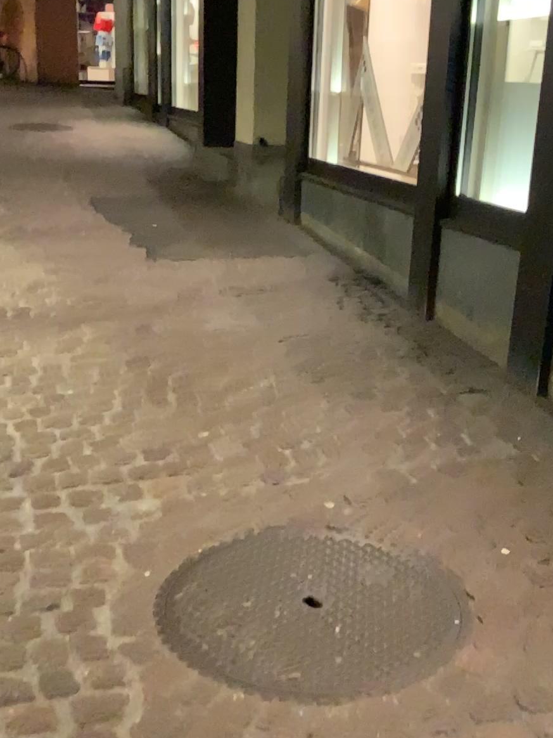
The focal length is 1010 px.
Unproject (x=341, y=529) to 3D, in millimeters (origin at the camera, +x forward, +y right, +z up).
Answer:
(2659, 171, -425)

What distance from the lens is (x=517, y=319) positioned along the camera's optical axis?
3.79 m

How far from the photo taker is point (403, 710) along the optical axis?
196 cm

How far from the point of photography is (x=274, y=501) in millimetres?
2810

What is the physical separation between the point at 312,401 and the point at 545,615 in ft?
4.68

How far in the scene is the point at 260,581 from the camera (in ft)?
7.93

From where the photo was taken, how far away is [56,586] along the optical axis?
7.75 feet

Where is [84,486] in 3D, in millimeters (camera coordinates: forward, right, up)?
(2849, -544, -333)

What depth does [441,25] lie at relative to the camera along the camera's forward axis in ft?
14.2

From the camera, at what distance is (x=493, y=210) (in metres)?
4.14

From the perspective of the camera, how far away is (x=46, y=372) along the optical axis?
12.2 ft

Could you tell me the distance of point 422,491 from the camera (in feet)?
9.40

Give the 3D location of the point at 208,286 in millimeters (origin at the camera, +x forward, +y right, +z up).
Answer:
(4943, -331, 395)
